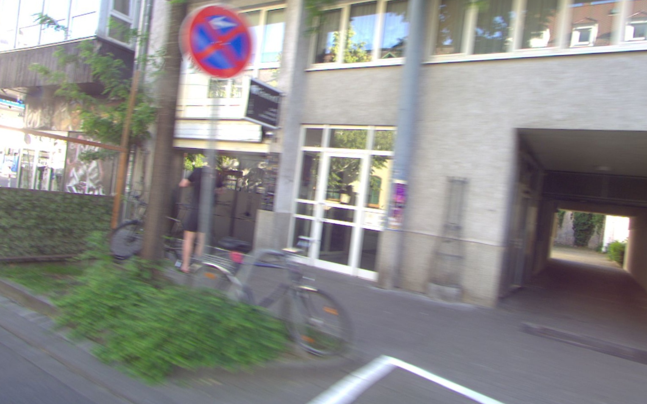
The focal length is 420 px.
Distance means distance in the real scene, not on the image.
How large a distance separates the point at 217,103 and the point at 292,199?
3011mm

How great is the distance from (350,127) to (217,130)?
344cm

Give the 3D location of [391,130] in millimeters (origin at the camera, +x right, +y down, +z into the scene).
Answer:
(1321, -1318, 8020)

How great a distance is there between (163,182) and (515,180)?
5857mm

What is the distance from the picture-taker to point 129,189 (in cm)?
1131

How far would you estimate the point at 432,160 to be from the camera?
24.5 feet

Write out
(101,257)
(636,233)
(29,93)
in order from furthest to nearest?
(636,233)
(29,93)
(101,257)

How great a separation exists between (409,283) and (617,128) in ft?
13.2

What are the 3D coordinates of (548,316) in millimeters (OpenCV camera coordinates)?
(3634, 1786, 6565)

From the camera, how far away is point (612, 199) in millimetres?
10100

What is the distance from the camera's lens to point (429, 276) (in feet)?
24.1

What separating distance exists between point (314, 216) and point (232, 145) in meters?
2.52

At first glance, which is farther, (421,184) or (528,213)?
(528,213)

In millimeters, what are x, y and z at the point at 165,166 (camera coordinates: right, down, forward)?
(-1703, -371, 4595)

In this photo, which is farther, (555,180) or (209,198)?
(555,180)

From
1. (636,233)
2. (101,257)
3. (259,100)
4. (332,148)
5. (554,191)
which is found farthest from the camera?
(636,233)

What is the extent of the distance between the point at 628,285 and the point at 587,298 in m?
5.32

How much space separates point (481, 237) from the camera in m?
6.98

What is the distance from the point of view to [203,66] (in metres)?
3.54

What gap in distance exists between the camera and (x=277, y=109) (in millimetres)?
8646

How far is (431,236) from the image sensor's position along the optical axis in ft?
24.3

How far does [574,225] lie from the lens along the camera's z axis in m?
44.8

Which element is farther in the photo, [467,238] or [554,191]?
[554,191]
